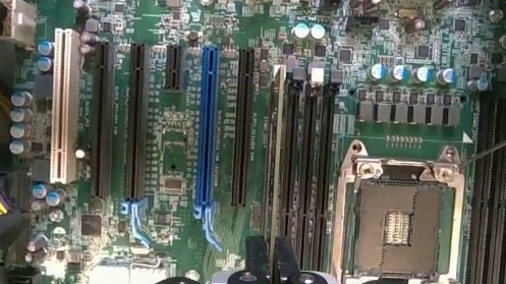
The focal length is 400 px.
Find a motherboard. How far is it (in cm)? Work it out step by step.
Location: (198, 113)
Opposite edges: (11, 149), (478, 127)
Span in the image = sqrt((478 - 11)^2 + (149 - 127)^2) = 468 px
True span: about 27.0 cm
Distance from the camera = focal length * true span / span in the image = 400 * 27.0 / 468 = 23.1 cm
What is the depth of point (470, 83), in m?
0.232
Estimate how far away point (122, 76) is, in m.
0.231
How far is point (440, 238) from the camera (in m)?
0.237
